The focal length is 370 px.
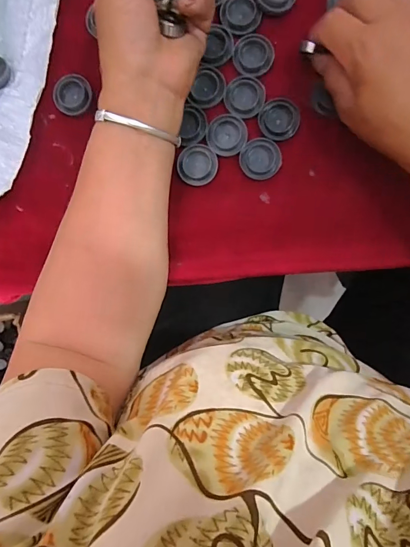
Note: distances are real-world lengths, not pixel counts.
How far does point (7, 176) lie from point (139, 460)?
0.268 meters

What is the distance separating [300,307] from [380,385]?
0.771 meters

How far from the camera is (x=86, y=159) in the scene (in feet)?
0.873

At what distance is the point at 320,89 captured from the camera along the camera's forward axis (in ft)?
0.976

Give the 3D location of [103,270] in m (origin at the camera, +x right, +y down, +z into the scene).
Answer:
(-0.072, -0.002, 0.264)

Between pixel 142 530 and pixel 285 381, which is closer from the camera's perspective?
pixel 142 530

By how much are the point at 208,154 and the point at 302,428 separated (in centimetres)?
22.1

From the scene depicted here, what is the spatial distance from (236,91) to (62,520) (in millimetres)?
313

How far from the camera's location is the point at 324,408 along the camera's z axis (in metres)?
0.250

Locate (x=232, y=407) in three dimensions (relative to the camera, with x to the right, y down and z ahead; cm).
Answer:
(1.9, 8.9, 24.1)

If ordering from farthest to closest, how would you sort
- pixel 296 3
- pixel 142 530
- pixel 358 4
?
pixel 296 3, pixel 358 4, pixel 142 530

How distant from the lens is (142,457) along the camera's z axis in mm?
194

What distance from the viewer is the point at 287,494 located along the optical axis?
7.82 inches

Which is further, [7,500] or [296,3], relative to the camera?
[296,3]

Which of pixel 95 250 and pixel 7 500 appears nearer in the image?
pixel 7 500

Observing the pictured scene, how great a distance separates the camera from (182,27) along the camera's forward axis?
0.873 feet

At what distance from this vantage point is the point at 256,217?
0.311 metres

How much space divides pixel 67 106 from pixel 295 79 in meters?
0.198

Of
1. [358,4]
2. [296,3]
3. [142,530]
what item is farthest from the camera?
[296,3]

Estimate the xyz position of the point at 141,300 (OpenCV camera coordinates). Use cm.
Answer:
(-4.9, 2.1, 28.6)

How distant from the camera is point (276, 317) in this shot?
438 millimetres

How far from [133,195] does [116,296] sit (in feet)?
0.243

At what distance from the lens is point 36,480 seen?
186 millimetres
